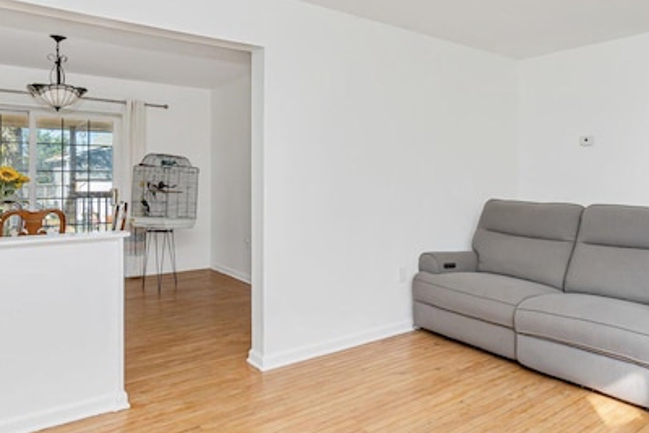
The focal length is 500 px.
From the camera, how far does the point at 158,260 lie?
6606 millimetres

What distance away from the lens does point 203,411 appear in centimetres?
282

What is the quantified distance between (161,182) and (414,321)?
3.71 metres

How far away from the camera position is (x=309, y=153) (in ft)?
11.5

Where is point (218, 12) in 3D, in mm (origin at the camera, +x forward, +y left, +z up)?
(3056, 646, 1260)

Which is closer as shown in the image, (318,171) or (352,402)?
(352,402)

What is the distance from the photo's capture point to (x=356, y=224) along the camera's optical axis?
3.78 meters

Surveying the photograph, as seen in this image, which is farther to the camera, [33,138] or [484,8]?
[33,138]

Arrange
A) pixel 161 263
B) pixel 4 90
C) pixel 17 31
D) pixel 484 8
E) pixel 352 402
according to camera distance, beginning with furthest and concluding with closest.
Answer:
pixel 161 263, pixel 4 90, pixel 17 31, pixel 484 8, pixel 352 402

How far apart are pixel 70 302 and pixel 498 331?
2.60 metres

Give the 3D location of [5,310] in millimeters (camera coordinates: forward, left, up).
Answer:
(2573, 1532, -447)

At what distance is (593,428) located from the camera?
2.50 meters

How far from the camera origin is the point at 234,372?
337 cm

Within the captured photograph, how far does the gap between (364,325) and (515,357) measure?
3.69 ft

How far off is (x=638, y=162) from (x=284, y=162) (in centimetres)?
295

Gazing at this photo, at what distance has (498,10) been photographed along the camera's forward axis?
135 inches

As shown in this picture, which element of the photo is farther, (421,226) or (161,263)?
(161,263)

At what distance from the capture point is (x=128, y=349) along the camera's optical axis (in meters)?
3.85

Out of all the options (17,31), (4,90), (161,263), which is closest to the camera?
(17,31)

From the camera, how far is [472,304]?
352 centimetres

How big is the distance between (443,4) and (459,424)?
8.67 feet

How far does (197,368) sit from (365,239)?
1.48 m

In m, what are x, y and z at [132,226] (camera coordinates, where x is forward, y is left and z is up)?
(6.20, 2.28, -0.10)
